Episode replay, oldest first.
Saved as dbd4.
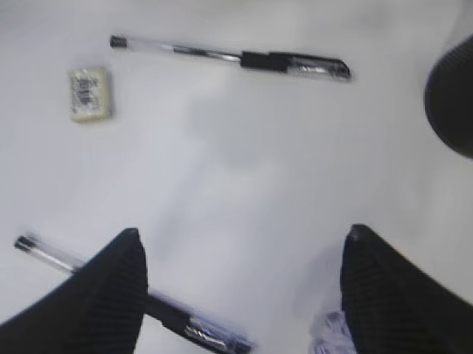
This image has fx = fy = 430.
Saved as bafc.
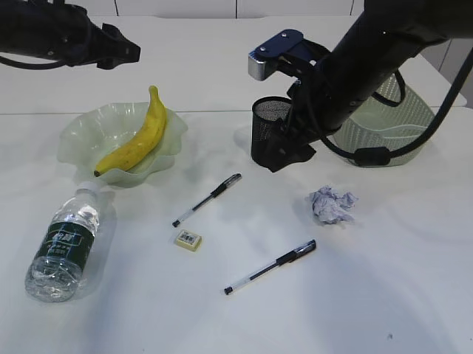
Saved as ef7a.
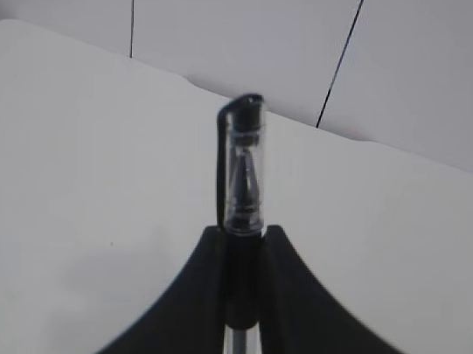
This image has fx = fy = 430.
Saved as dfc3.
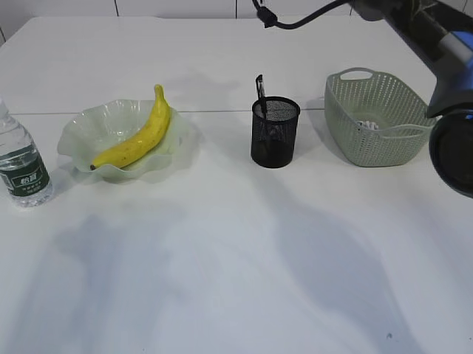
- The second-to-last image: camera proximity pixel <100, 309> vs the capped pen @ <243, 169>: the capped pen @ <243, 169>
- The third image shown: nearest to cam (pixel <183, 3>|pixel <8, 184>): pixel <8, 184>
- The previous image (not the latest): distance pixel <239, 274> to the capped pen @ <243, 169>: 0.027 m
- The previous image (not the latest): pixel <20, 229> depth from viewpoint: 0.503 m
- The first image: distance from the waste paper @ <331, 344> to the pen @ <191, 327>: 0.078 m
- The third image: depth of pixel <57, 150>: 0.618 m
